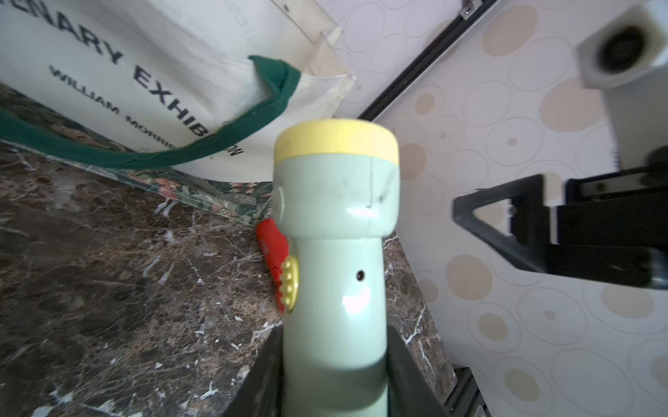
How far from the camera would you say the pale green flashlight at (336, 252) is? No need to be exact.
66 millimetres
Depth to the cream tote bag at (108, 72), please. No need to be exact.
156 millimetres
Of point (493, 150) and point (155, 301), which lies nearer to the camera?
Point (155, 301)
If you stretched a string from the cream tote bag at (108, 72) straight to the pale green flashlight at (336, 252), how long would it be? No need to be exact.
200 millimetres
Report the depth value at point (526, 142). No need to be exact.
519 millimetres
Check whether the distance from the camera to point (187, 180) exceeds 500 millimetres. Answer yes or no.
No
